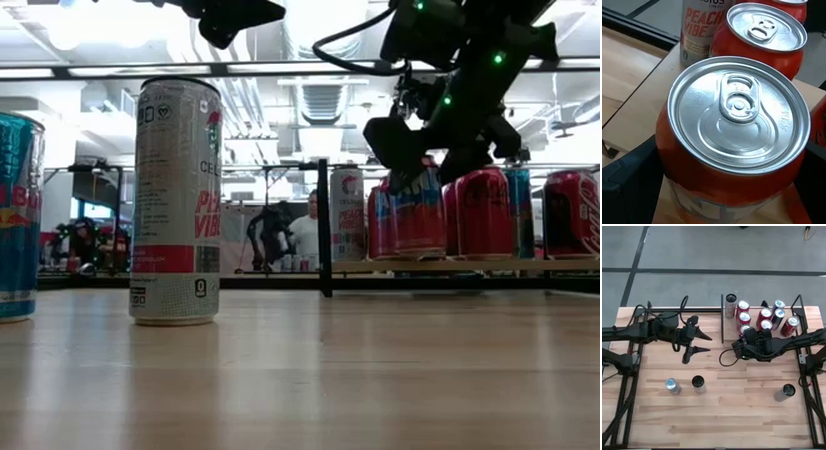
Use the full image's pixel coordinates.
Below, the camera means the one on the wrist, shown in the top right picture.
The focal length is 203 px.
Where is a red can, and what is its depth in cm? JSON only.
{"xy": [731, 134], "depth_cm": 7.1}
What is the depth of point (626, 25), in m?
0.350
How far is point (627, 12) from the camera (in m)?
1.831
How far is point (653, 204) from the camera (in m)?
0.085
